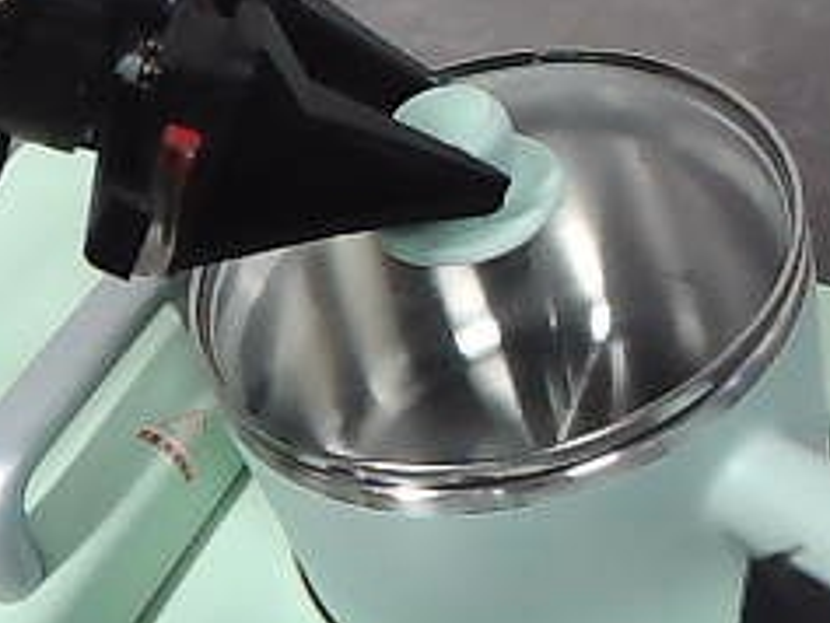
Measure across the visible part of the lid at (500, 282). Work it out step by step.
Actual size ≈ 15.1 cm
Edges: (236, 420), (777, 139)
Apparent size = √((777 - 236)² + (420 - 139)²) = 610 px
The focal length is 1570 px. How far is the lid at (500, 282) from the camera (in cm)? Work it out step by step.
Depth = focal length · actual size / apparent size = 1570 · 15.1 / 610 = 38.9 cm
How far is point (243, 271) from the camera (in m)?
0.434
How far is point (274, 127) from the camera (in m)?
0.348
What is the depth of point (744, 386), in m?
0.352
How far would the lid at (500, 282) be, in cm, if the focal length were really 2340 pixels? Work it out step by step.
Depth = focal length · actual size / apparent size = 2340 · 15.1 / 610 = 57.9 cm
